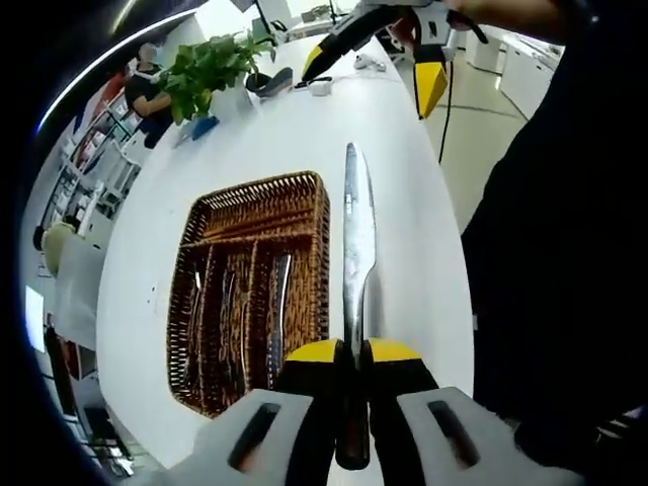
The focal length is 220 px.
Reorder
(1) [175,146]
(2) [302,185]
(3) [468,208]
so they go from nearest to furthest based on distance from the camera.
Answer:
(2) [302,185] → (1) [175,146] → (3) [468,208]

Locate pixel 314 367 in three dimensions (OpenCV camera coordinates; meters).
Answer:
(-0.013, 0.051, 0.082)

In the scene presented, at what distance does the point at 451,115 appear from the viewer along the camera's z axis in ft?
4.482

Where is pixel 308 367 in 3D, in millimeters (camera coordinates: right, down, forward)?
(-15, 51, 82)

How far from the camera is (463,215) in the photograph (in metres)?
1.047

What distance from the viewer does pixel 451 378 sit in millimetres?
202

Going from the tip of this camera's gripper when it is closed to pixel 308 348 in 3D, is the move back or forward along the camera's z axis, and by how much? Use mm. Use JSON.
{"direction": "back", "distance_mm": 27}

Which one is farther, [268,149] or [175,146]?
[175,146]

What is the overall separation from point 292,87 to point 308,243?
0.592 meters

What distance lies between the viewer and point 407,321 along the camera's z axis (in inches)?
9.48

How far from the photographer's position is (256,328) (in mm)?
239

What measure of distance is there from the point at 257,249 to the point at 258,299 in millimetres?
64

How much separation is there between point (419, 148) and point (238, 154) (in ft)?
1.309

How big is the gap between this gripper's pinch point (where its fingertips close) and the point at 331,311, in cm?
14.0

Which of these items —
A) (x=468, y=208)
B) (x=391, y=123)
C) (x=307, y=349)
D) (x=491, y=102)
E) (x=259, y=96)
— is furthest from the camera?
(x=491, y=102)

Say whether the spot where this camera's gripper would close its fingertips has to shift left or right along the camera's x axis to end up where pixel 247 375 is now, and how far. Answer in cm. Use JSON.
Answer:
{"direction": "left", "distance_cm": 10.9}

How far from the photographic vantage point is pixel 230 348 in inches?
9.96

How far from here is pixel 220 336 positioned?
0.261m

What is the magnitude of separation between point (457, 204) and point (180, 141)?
1.398 meters

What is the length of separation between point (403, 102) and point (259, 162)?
0.357 metres

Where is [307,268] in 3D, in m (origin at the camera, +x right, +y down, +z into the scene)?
(-0.048, 0.027, 0.281)

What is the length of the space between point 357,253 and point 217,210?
349 millimetres

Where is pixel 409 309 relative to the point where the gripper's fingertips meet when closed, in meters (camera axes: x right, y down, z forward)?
(0.084, 0.024, 0.121)

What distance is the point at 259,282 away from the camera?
260mm

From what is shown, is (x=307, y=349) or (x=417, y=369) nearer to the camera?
(x=417, y=369)

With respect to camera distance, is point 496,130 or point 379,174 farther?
point 496,130

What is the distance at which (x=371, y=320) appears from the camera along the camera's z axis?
249 mm
